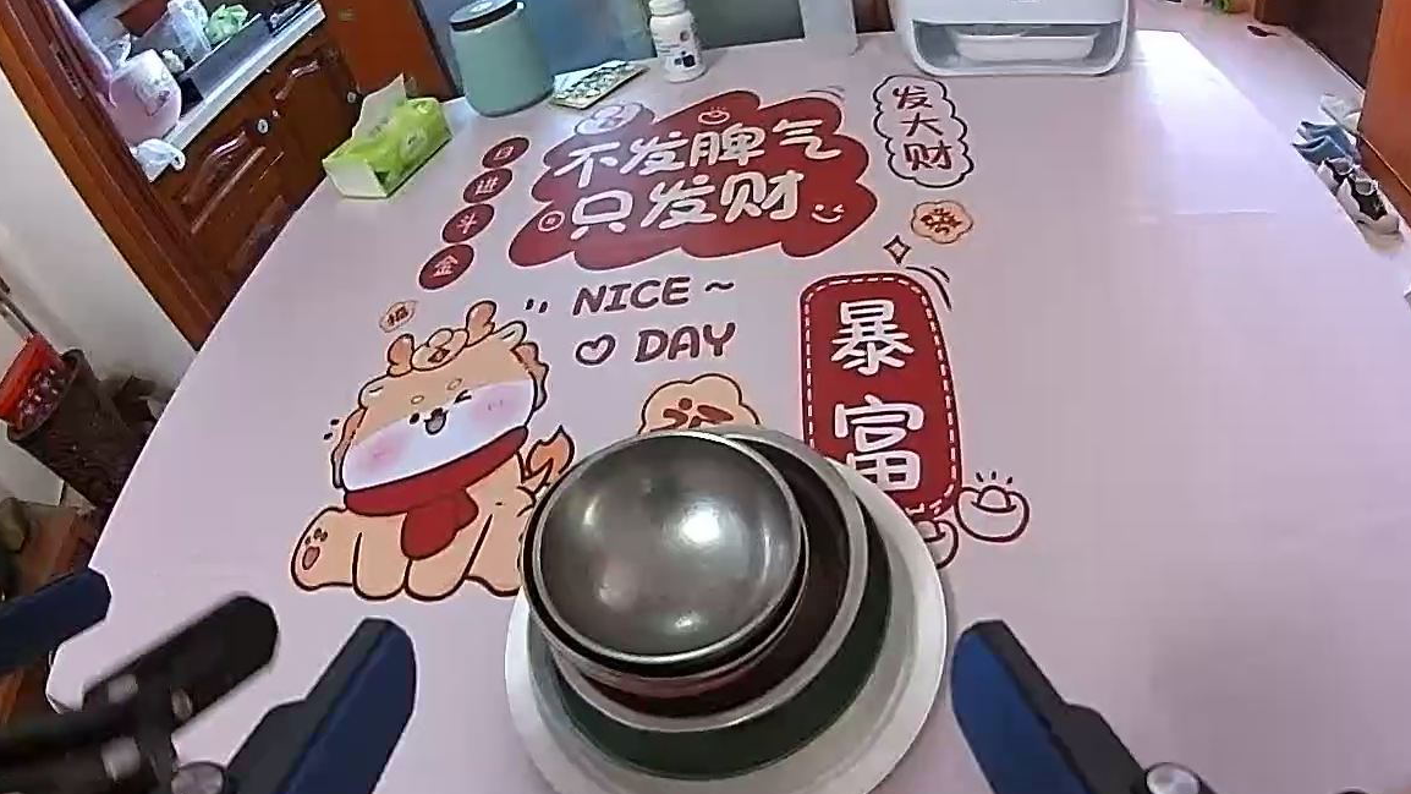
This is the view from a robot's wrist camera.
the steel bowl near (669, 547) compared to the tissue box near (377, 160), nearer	the steel bowl
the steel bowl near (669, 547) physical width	11.5 cm
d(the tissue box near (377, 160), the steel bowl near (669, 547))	67.1 cm
